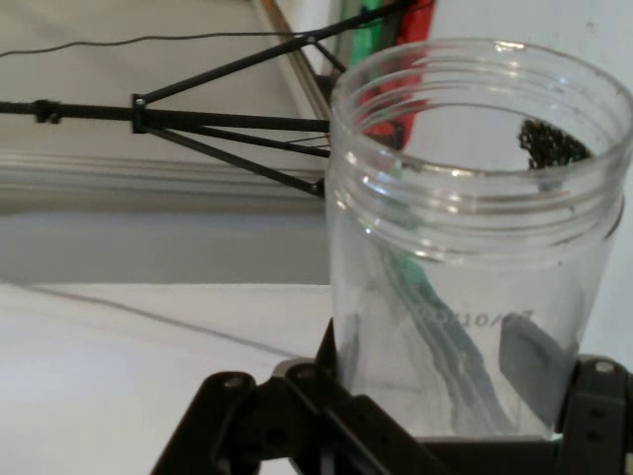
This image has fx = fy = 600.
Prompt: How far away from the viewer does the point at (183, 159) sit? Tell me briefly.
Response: I'd say 51 inches.

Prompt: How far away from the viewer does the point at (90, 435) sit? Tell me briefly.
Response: I'd say 31 inches.

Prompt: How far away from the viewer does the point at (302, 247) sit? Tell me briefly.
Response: I'd say 47 inches.

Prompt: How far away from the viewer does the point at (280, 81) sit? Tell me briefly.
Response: I'd say 81 inches.

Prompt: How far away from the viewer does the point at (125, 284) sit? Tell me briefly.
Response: I'd say 39 inches.

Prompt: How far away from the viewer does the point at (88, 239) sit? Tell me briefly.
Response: I'd say 43 inches.

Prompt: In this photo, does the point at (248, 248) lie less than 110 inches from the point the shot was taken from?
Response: Yes

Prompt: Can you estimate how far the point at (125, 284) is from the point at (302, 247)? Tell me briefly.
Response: It comes to 14 inches.

